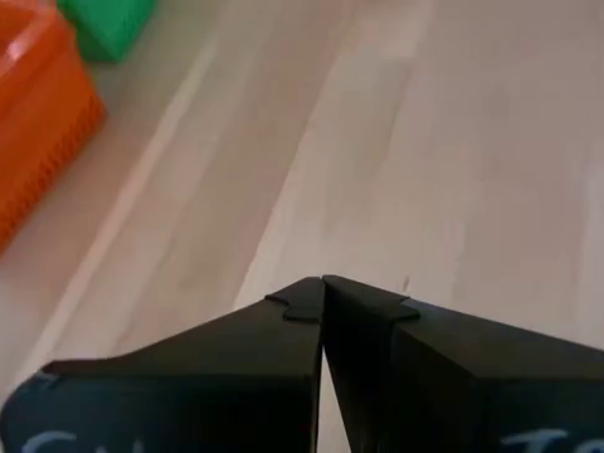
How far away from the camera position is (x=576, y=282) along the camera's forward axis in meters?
0.176

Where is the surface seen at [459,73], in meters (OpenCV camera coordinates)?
(0.089, -0.087, 0.235)

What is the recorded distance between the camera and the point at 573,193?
194 millimetres

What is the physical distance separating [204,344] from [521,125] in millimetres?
217

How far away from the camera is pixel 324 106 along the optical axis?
9.56 inches

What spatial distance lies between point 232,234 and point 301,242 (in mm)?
38

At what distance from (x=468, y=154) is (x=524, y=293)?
75 mm

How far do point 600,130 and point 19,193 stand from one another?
313 millimetres

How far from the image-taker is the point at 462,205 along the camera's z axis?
20.1 centimetres

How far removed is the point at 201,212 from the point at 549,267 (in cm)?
17.1

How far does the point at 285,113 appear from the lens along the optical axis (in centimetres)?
24.6

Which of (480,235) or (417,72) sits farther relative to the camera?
(417,72)

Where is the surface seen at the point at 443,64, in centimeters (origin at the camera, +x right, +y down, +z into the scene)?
(8.2, -9.4, 24.0)

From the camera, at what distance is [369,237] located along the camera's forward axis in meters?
0.202

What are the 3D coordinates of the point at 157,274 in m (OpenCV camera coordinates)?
(-0.077, 0.026, 0.213)

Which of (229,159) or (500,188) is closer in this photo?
(500,188)

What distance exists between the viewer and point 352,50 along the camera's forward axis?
259 millimetres

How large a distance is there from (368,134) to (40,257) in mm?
202

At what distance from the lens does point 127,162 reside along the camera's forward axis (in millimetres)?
251

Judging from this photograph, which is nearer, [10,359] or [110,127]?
[10,359]

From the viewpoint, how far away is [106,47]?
0.892ft
